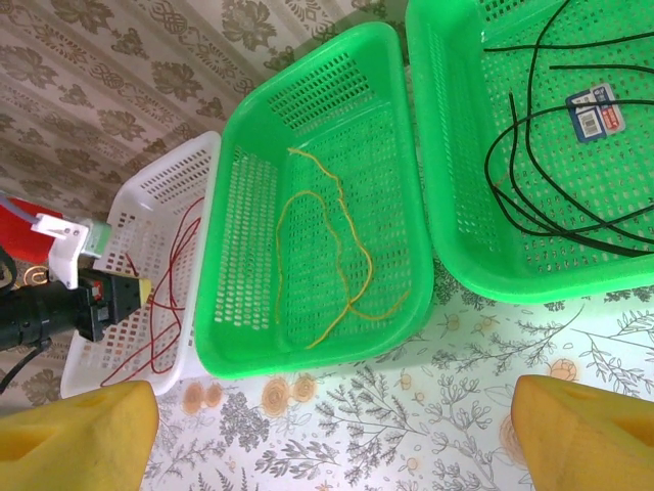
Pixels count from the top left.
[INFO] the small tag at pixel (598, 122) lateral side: right
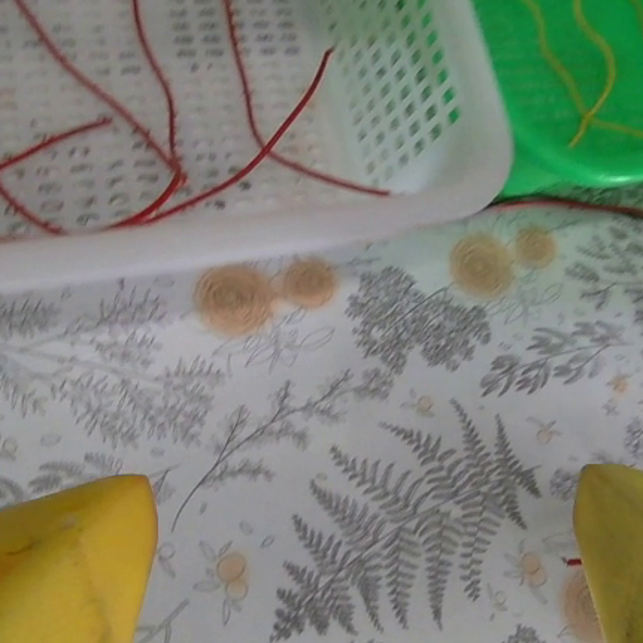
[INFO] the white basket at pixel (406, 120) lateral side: right
